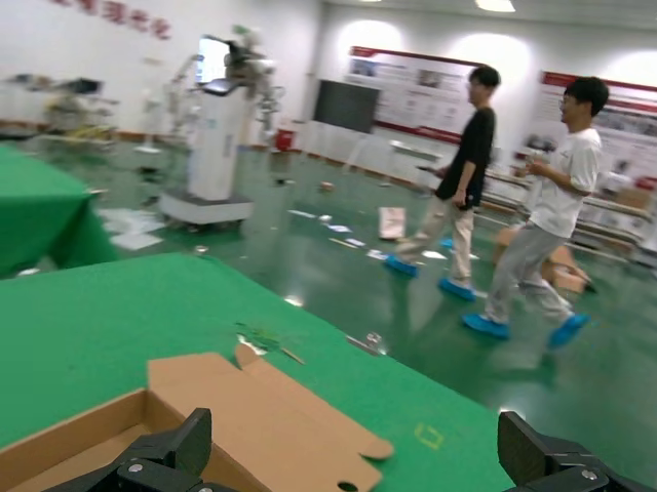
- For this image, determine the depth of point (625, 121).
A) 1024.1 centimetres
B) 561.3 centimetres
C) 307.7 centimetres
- B
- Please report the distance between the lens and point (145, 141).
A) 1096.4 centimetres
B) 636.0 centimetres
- B
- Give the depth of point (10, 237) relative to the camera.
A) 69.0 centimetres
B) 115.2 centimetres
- B
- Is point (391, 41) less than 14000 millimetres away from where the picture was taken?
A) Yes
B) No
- A
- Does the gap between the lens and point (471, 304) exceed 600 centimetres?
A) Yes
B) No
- B
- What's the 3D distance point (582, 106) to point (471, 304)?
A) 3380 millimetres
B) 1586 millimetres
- B
